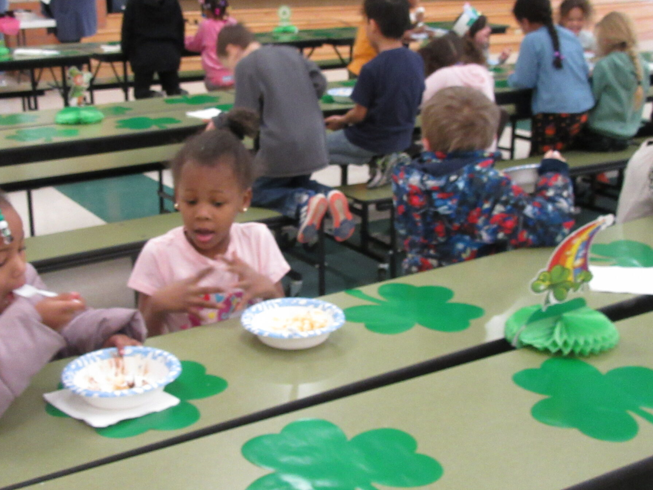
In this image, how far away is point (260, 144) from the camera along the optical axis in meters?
3.40

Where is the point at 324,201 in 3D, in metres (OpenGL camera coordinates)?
(-0.01, 0.15, -3.08)

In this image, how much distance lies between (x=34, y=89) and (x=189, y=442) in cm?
489

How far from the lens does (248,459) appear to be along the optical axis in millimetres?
1252

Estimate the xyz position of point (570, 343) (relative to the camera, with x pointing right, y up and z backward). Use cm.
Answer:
(44, -18, -159)

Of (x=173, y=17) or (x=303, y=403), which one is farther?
(x=173, y=17)

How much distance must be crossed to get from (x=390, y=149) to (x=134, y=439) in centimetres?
279

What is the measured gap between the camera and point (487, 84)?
4.05 meters

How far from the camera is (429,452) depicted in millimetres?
1277

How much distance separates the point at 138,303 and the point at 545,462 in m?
1.31

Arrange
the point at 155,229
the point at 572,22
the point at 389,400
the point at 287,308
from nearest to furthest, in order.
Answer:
the point at 389,400, the point at 287,308, the point at 155,229, the point at 572,22

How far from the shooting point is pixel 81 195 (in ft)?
16.8

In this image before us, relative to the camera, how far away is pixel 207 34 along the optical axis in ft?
18.4

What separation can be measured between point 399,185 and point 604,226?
0.56 meters

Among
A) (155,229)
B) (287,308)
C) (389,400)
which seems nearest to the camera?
(389,400)

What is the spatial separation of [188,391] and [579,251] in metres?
0.74

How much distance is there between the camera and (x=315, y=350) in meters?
1.64

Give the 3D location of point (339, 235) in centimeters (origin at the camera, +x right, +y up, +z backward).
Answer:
(5, 4, -333)

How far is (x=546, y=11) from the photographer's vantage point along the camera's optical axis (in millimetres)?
4335

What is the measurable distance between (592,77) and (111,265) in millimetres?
2615

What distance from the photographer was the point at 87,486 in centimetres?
119

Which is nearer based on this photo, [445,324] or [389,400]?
[389,400]

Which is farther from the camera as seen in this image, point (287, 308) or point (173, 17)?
point (173, 17)
